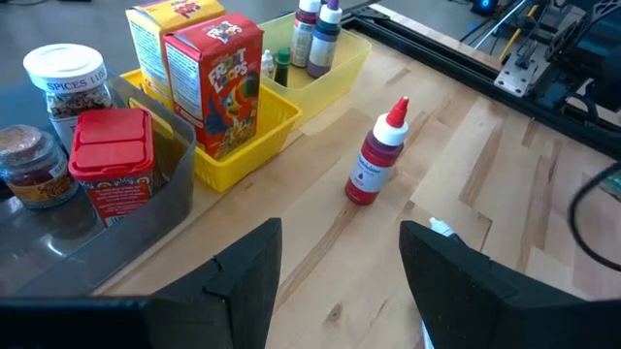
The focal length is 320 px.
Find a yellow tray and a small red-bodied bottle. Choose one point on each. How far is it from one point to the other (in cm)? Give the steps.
Yellow tray: at (223, 173), depth ≈ 26.6 cm
Small red-bodied bottle: at (382, 145), depth ≈ 26.7 cm
Difference in the image plane ≈ 13.7 cm
Depth difference = 26.7 − 26.6 = 0.1 cm
Straight-line distance = √(difference in the image plane² + depth difference²) = √(13.7² + 0.1²) = 13.7 cm
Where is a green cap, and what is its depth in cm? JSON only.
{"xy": [283, 57], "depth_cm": 36.8}
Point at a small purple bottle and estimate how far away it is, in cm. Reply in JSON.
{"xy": [303, 17], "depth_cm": 41.7}
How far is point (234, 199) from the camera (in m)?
0.30
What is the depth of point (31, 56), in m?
0.21
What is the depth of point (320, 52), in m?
0.43
